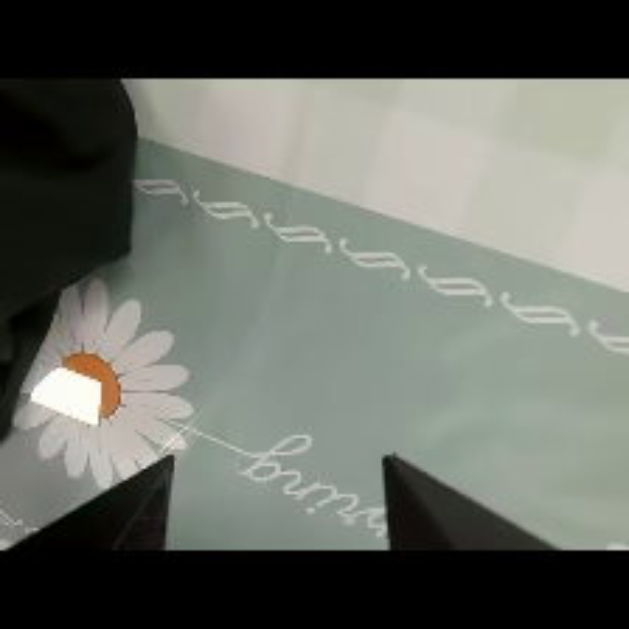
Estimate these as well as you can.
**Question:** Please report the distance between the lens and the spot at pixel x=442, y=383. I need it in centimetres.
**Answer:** 27.5cm

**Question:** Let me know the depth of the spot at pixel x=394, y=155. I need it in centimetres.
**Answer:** 25.2cm

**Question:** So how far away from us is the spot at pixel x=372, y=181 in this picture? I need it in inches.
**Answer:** 10.1in

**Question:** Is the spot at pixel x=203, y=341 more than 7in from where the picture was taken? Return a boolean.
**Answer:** true

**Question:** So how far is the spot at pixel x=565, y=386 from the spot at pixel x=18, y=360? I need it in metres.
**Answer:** 0.255m

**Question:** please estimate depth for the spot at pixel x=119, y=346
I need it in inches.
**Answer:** 12.5in

